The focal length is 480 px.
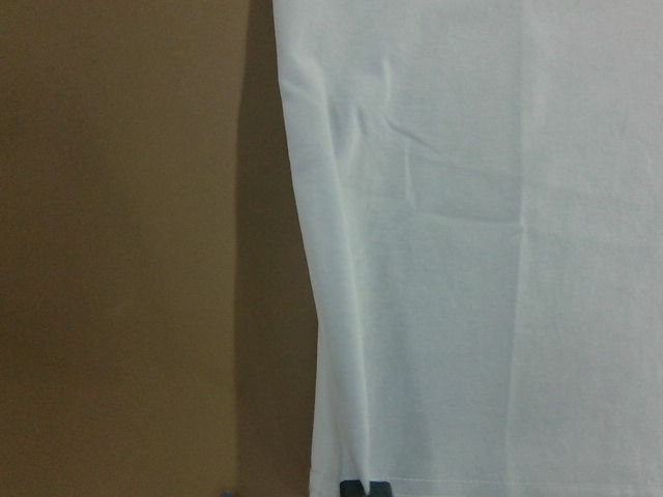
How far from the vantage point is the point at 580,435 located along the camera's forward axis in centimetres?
23.3

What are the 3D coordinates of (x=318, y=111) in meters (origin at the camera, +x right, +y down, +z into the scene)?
(-0.006, -0.064, 0.219)

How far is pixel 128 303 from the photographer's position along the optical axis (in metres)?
0.191

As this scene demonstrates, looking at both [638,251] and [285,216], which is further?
[638,251]

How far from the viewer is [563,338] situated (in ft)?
0.776

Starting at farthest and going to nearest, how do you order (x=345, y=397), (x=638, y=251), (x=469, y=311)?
(x=638, y=251)
(x=469, y=311)
(x=345, y=397)

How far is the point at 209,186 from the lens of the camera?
0.204 meters

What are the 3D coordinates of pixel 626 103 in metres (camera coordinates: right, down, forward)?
(0.162, -0.082, 0.265)

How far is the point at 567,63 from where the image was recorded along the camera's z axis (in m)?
0.258

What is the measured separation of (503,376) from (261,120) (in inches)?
6.38

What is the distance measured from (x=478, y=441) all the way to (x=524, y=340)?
5.3 cm

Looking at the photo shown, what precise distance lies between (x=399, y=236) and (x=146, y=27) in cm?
14.3

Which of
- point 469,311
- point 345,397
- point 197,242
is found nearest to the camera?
point 345,397

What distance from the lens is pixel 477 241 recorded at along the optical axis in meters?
0.231

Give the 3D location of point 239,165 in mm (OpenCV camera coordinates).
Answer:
(-40, -37, 209)

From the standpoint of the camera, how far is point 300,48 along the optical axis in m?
0.221

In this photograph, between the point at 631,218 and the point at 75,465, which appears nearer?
the point at 75,465

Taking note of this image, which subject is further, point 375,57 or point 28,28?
point 375,57

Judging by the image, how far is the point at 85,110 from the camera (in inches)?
7.72

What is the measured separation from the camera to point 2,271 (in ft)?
0.596

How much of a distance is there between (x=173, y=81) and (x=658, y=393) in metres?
0.280

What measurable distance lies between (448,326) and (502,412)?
0.048m
